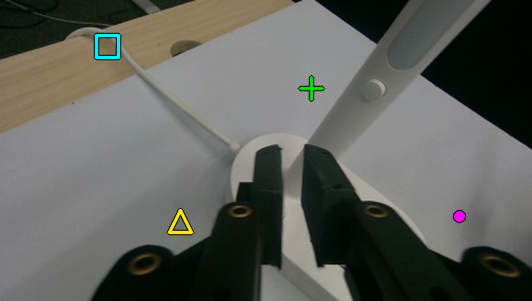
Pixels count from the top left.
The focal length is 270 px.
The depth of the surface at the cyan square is 302 mm.
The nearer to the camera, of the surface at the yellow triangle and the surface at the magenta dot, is the surface at the yellow triangle.
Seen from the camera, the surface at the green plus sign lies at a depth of 328 mm.
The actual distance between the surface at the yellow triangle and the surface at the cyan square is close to 226 mm.
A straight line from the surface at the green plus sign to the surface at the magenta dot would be 211 mm long.
